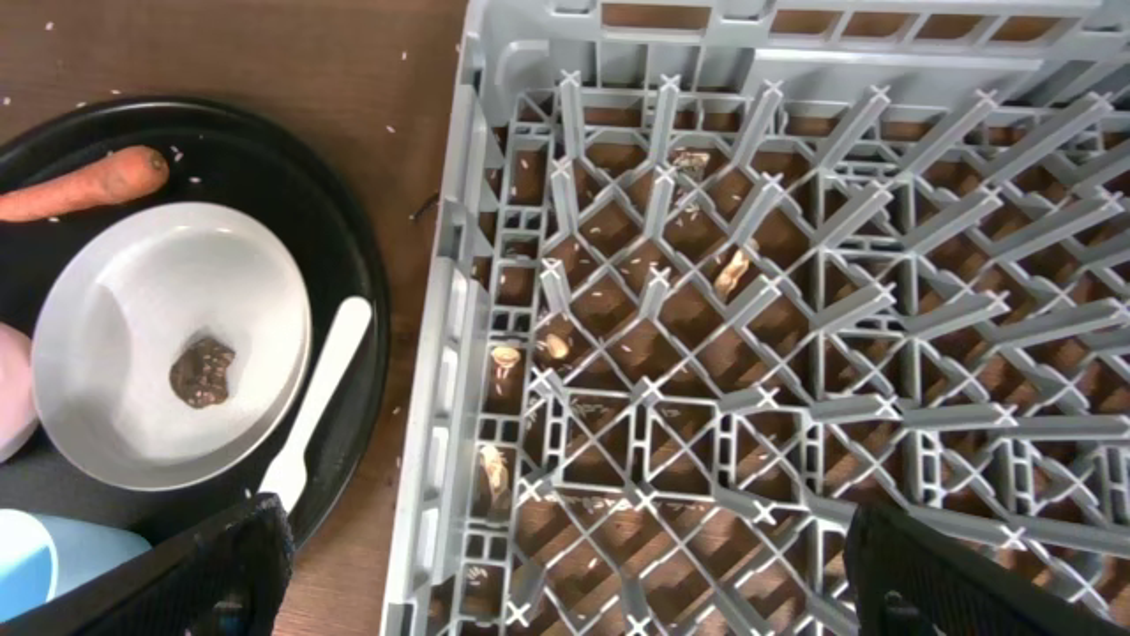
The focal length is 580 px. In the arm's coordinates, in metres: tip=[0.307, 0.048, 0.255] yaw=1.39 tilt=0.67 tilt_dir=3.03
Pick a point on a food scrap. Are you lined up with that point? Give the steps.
Food scrap: at (203, 370)
Spot straight below the gripper: (586, 477)
Gap right in the image ≈ -0.241 m
Gap up in the image ≈ 0.064 m
Image right, in the arm's axes = (cos(yaw), sin(yaw)) = (cos(1.39), sin(1.39)) = (0.180, 0.984)
Image up, in the arm's axes = (-sin(yaw), cos(yaw)) = (-0.984, 0.180)
Move = gap right × image right + gap up × image up = -0.241 × (0.180, 0.984) + 0.064 × (-0.984, 0.180) = (-0.106, -0.226) m
New position = tip + move = (0.307, 0.048) + (-0.106, -0.226) = (0.201, -0.178) m
Distance to move = √((-0.106)² + (-0.226)²) = 0.250 m
Lined up (within 0.02 m)? 0.250 ≥ 0.02, so no
